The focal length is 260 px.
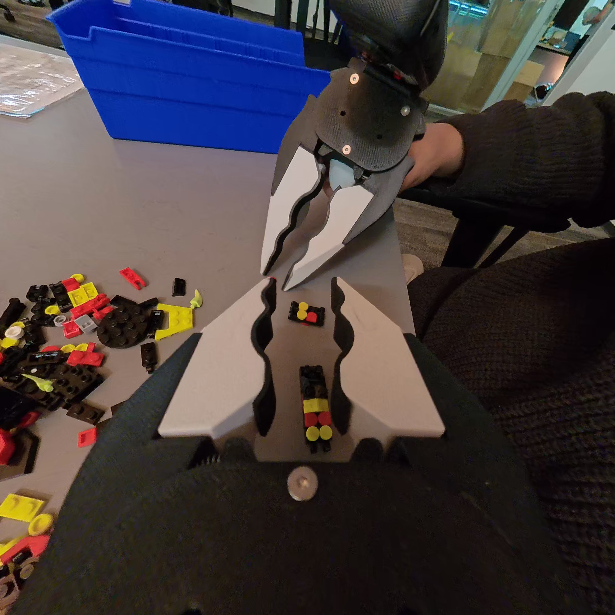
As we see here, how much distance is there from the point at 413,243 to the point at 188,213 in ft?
4.974

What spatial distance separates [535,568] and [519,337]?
0.505 ft

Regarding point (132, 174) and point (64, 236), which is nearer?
point (64, 236)

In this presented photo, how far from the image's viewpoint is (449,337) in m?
0.202

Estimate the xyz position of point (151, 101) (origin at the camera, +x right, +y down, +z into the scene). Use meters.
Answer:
(-0.180, -0.236, 0.296)

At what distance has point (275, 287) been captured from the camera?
140mm

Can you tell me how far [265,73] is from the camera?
0.953ft

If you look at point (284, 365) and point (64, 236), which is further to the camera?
point (64, 236)

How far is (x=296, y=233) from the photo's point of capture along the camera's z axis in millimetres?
278

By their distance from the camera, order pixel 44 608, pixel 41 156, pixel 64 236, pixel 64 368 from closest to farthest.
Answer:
1. pixel 44 608
2. pixel 64 368
3. pixel 64 236
4. pixel 41 156

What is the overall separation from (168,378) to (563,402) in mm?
162

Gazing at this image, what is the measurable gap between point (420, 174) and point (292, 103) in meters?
0.196

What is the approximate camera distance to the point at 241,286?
0.223 m

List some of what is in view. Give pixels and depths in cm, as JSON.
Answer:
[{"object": "long narrow black assembly", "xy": [315, 407], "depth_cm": 16.2}, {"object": "blue plastic bin", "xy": [186, 83], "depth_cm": 28.7}, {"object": "grey worktop", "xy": [133, 216], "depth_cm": 25.0}]

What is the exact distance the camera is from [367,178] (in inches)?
7.41

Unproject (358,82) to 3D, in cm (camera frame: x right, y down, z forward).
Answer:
(3.4, -14.8, 17.0)

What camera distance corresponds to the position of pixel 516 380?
14.6 cm

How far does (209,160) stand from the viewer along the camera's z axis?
336mm
